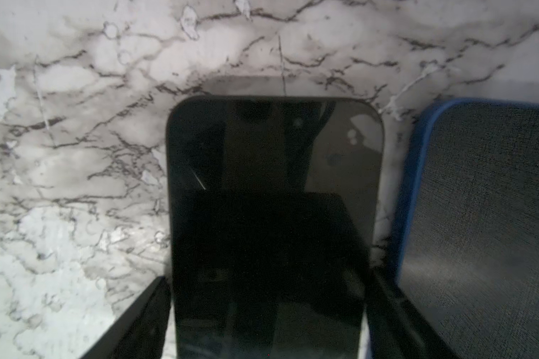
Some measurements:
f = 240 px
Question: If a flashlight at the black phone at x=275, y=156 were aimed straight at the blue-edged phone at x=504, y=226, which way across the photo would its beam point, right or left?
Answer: right

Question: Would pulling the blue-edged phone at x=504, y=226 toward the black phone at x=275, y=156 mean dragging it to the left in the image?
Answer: yes

